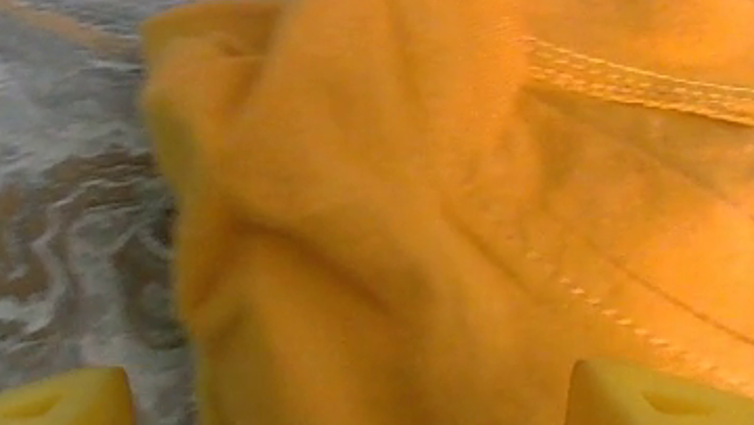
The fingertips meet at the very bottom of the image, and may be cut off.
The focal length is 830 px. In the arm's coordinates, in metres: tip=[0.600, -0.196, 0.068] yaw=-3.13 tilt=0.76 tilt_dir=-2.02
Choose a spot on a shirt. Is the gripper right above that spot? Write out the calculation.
Shirt: pixel (493, 289)
Spot straight below the gripper: (331, 405)
Gap right in the picture ≈ 0.019 m
Gap up in the picture ≈ 0.014 m
Picture right, in the arm's axes = (cos(yaw), sin(yaw)) = (cos(-3.13), sin(-3.13)) = (-1.000, -0.012)
Picture up, in the arm's axes = (-sin(yaw), cos(yaw)) = (0.012, -1.000)
Move = gap right × picture right + gap up × picture up = 0.019 × (-1.000, -0.012) + 0.014 × (0.012, -1.000) = (-0.019, -0.014) m
Goal = tip + move = (0.600, -0.196) + (-0.019, -0.014) = (0.581, -0.210) m
Length of the move = √((-0.019)² + (-0.014)²) = 0.024 m
Lined up (within 0.02 m)? 0.024 ≥ 0.02, so no
